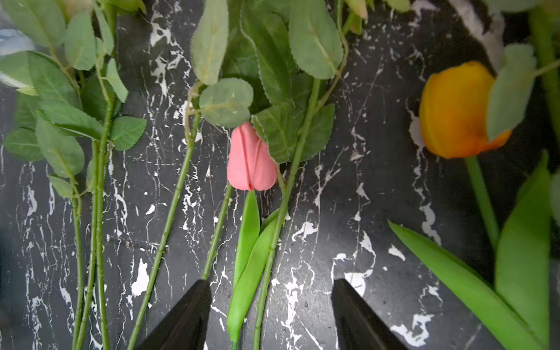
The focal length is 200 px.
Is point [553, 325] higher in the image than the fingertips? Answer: No.
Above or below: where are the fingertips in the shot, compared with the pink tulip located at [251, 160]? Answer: The fingertips appear below the pink tulip located at [251, 160] in the shot.
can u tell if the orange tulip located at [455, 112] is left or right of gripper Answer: With the gripper as reference, the orange tulip located at [455, 112] sits to the right.
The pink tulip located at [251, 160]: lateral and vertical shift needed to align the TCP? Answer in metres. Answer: For a straight-on approach to the pink tulip located at [251, 160], shift the end effector 0.019 m left and 0.039 m up.
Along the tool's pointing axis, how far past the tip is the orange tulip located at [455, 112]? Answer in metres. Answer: The remaining forward travel before the fingers are even with the orange tulip located at [455, 112] is 0.037 m.
